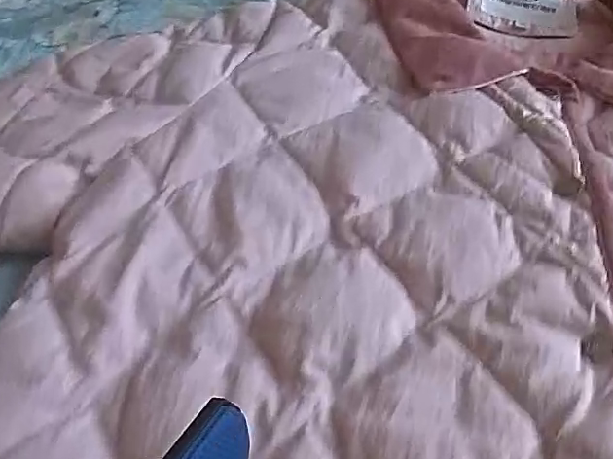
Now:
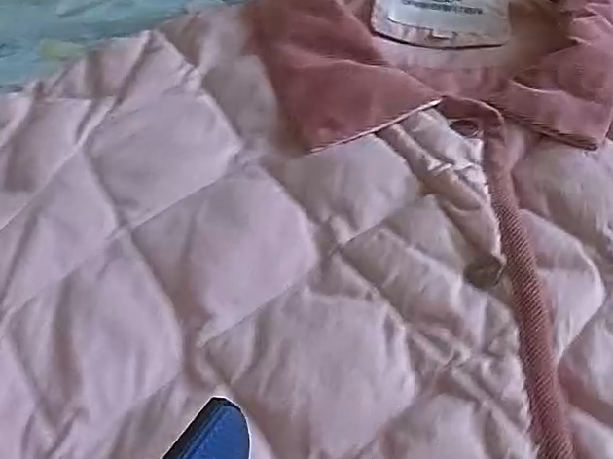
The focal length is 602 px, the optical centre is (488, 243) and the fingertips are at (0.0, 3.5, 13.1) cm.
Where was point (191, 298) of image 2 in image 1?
[338, 187]
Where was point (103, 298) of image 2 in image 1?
[260, 182]
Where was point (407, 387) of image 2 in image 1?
[514, 257]
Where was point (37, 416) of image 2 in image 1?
[196, 266]
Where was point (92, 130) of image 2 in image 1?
[236, 66]
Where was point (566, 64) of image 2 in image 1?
out of view
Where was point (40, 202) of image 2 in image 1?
[196, 111]
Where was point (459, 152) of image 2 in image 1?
[545, 107]
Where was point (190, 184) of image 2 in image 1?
[329, 110]
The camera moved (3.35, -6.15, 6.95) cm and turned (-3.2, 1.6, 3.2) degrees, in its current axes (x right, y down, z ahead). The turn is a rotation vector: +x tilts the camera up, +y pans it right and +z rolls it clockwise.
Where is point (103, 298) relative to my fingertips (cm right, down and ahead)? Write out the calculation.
In image 1: (260, 182)
Lens distortion: too large to triangulate
Depth ≈ 20.7 cm
Right of the camera ≈ -15.6 cm
Down from the camera ≈ 2.2 cm
From the fingertips = (right, down, depth) − fingertips = (-15.6, 2.2, 20.7) − (0.0, 3.5, 13.1) = (-15.6, -1.3, 7.6) cm
Between the fingers? no
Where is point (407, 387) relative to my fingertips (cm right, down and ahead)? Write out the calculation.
In image 1: (514, 257)
Lens distortion: small
Corrected for the turn = (514, 257) rotated by (3.2, -1.6, -3.2) degrees = (497, 222)
Parallax in y = 222 − 387 = -165 px
Pixels from centre = 222 − 243 = -21 px
Depth = (focal length × move down − pixels from centre × move ahead) / parallax = (602 × (-6.15) − (-21) × 6.95) / (-165) = (-3702.3 − (-145.95)) / (-165) = -3556.35 / (-165) = 21.6 cm
Right of the camera ≈ -3.0 cm
Down from the camera ≈ 5.3 cm
From the fingertips = (right, down, depth) − fingertips = (-3.0, 5.3, 21.6) − (0.0, 3.5, 13.1) = (-3.0, 1.8, 8.5) cm
Between the fingers? no
